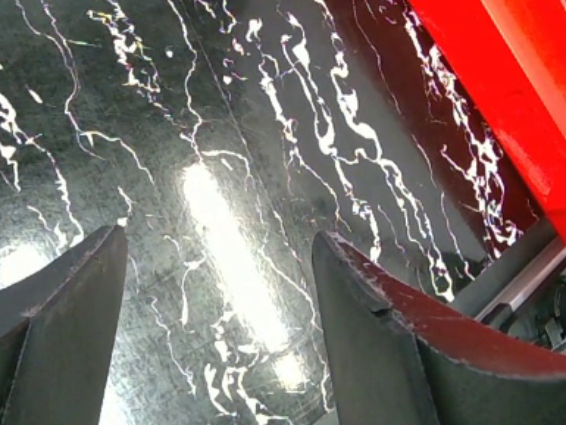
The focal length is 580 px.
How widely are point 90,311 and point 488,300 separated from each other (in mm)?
519

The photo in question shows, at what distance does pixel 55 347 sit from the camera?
9.0cm

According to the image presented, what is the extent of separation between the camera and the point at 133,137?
1.224ft

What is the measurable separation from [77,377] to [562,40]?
78.1 cm

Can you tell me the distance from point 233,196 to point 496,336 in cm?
33.4

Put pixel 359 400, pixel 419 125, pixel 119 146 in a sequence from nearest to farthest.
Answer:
pixel 359 400
pixel 119 146
pixel 419 125

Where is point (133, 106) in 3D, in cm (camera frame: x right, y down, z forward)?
(-10.1, -7.1, 37.6)

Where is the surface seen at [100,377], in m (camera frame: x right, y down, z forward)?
(-0.040, 0.036, 0.125)

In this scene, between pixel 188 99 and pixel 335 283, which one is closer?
pixel 335 283

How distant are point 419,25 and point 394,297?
1.690ft

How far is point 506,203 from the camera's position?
0.607 metres

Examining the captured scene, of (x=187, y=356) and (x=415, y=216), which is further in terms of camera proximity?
(x=415, y=216)

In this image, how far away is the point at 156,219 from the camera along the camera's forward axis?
1.236ft

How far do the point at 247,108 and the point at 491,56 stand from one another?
0.829 ft

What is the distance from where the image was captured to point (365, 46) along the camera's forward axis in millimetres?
515

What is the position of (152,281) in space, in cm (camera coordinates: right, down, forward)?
(-8.5, 4.5, 37.0)

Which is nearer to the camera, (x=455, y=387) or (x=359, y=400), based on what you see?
(x=455, y=387)

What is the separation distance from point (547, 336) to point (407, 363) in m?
0.572

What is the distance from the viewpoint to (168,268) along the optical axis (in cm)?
37.8

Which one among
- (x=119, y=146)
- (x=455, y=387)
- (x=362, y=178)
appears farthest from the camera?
(x=362, y=178)

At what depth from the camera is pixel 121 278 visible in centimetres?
14.4

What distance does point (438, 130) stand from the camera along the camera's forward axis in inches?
22.06

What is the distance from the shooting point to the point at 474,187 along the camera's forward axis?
1.903 ft
